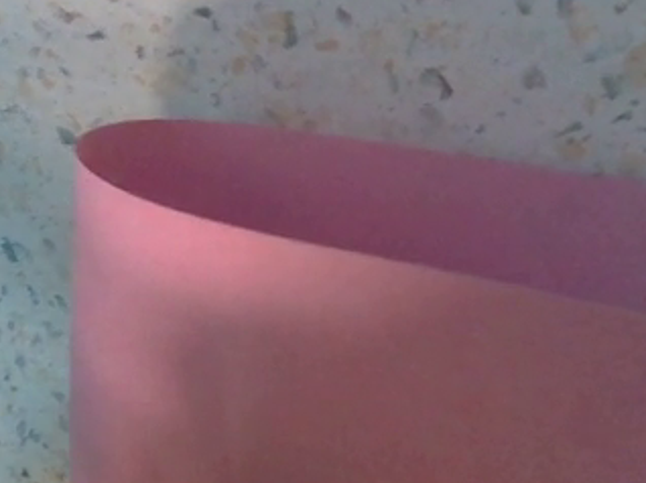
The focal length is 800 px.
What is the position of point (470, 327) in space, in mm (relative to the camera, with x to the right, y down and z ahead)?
(12, 7, 69)

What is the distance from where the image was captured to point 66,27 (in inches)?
5.00

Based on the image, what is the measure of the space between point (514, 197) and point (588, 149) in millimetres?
10

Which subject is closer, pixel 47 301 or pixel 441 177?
pixel 441 177

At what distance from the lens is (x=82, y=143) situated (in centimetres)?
10.6

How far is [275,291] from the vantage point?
0.076 m

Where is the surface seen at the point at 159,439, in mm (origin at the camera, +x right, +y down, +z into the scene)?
(-18, 22, 86)

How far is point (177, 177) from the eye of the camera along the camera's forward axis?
0.105 metres

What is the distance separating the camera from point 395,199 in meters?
0.097

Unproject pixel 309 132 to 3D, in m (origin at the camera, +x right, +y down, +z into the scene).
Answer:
(-0.002, -0.014, 0.103)

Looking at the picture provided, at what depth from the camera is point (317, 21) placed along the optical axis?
10.7 centimetres

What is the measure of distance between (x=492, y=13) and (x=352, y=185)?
0.084ft

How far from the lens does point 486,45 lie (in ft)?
0.322

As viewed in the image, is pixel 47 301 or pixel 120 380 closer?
pixel 120 380

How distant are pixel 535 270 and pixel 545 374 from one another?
0.024m

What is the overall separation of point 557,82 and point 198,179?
0.045 m

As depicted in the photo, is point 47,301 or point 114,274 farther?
point 47,301

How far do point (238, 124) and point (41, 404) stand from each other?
0.073 meters

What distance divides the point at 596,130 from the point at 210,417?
0.176 ft

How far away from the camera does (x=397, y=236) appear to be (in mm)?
95

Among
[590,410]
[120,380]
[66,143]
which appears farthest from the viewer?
[66,143]

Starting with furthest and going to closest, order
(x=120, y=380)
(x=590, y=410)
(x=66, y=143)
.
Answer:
1. (x=66, y=143)
2. (x=120, y=380)
3. (x=590, y=410)

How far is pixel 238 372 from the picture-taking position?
80 mm
